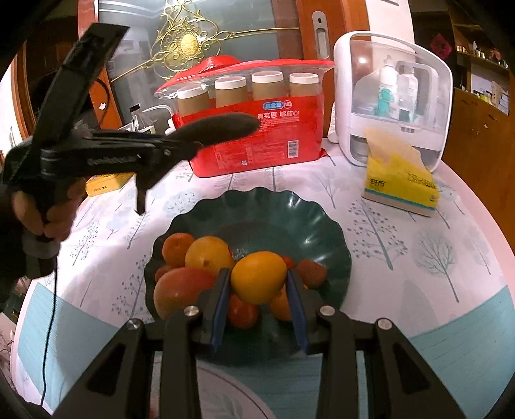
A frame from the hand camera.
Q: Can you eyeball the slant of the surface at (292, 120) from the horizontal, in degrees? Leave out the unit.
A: 82
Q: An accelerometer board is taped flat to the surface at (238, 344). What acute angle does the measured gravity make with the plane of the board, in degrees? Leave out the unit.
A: 64
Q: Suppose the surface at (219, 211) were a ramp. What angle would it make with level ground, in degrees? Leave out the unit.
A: 25
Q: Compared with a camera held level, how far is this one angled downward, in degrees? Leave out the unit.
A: 40
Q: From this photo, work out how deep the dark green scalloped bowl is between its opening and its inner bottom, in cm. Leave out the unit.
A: 2.0
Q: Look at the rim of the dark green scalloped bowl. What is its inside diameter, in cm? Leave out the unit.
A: 22.3
